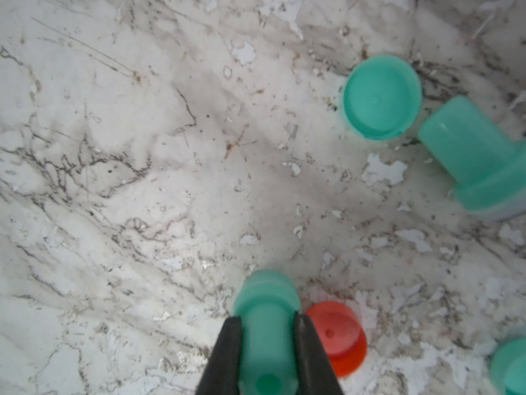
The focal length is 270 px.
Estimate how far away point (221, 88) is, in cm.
10.7
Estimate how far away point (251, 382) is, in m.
0.074
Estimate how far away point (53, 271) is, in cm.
12.4
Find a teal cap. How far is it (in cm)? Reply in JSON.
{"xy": [381, 93], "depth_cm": 9.9}
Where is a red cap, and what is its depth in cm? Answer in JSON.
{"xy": [338, 326], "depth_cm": 11.1}
